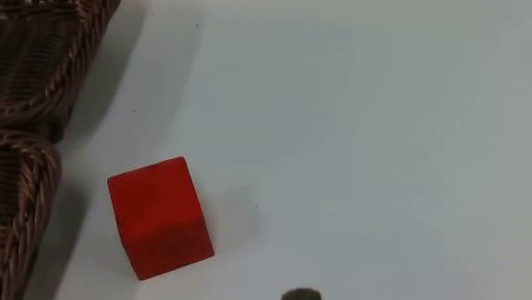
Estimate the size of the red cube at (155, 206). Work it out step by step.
Actual size ≈ 6.6 cm
Endpoints: (142, 167), (176, 268)
Size in pixels = sqrt((176 - 142)^2 + (268 - 167)^2) = 107 px
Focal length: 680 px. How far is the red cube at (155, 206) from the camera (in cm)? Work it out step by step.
Depth = focal length * actual size / size in pixels = 680 * 6.6 / 107 = 41.9 cm
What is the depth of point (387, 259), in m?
0.435
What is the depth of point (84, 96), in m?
0.530
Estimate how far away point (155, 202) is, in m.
0.406
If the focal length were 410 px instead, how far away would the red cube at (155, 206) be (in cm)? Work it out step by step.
Depth = focal length * actual size / size in pixels = 410 * 6.6 / 107 = 25.3 cm
